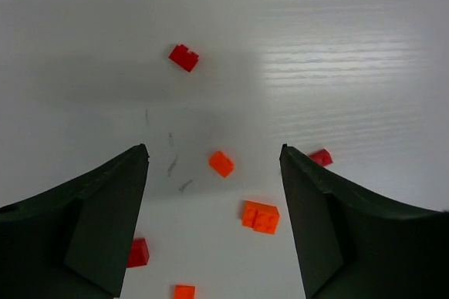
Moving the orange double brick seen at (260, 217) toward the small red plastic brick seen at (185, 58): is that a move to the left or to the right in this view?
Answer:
Left.
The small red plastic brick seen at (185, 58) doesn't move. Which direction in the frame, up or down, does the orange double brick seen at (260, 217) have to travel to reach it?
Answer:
Up.
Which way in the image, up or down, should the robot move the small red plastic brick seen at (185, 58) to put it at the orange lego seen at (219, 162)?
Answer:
Down.
